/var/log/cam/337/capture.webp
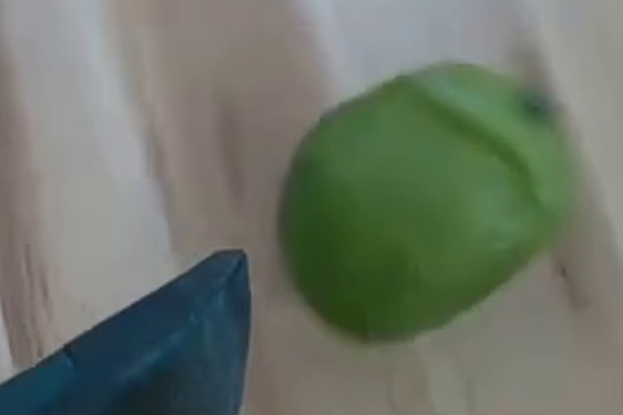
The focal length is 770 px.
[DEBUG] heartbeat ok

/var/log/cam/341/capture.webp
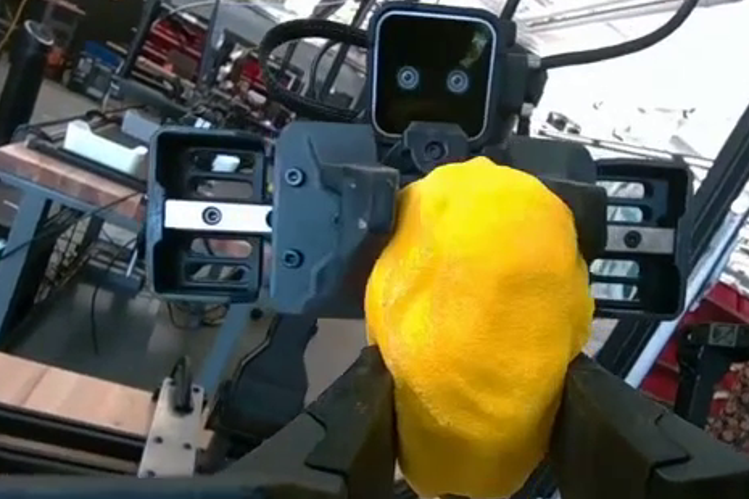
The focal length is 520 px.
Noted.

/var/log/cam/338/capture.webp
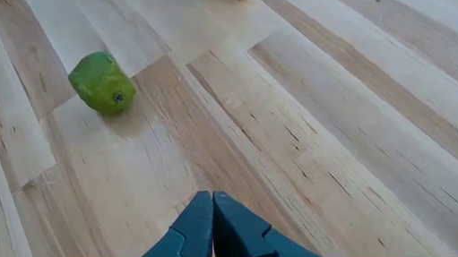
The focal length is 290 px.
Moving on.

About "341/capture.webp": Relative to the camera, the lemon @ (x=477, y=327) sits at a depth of 8.6 centimeters.
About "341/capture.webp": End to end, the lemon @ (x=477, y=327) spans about 6.2 centimeters.
